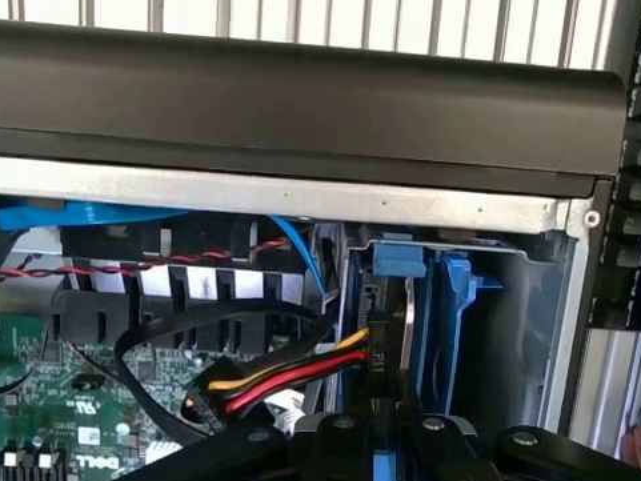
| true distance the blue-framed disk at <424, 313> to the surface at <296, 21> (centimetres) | 20 |
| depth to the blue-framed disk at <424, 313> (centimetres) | 21 |
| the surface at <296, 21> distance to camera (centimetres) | 31 |
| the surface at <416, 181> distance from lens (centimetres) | 15 |
